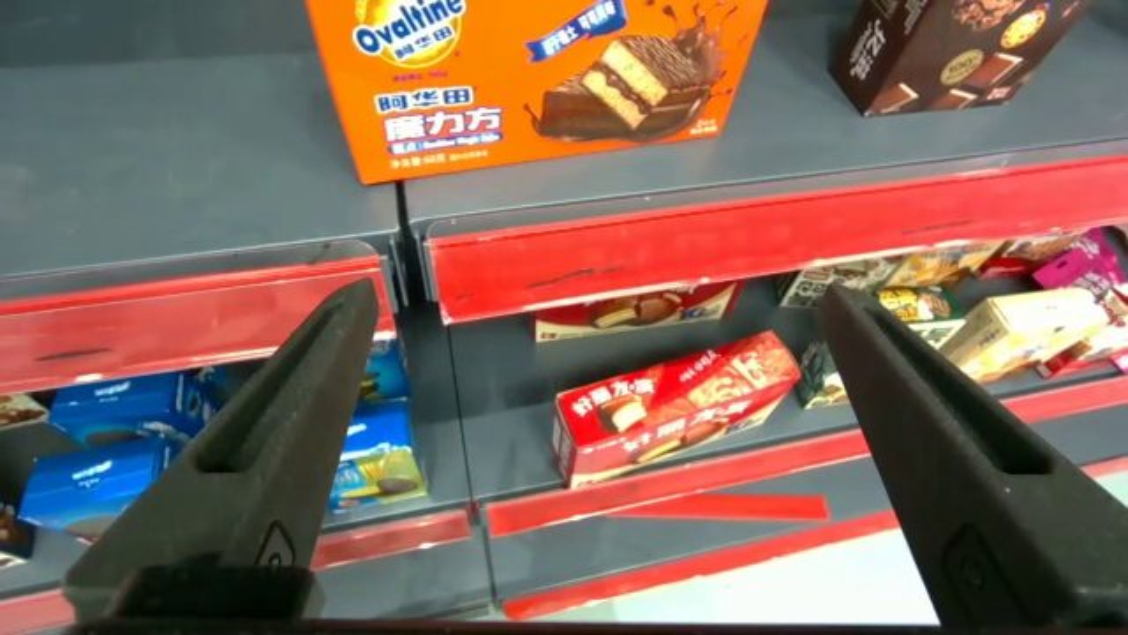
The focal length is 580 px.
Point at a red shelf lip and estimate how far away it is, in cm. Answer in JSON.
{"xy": [515, 270], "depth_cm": 25.9}
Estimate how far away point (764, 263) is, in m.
0.284
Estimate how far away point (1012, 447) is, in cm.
7.9
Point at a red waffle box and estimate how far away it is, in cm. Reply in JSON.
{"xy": [663, 408], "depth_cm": 53.8}
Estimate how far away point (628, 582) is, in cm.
90.3
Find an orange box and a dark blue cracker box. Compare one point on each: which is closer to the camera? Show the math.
Orange box: at (480, 82), depth ~ 22.9 cm
Dark blue cracker box: at (154, 404), depth ~ 47.3 cm
Comparison: 22.9 < 47.3
Closer: orange box
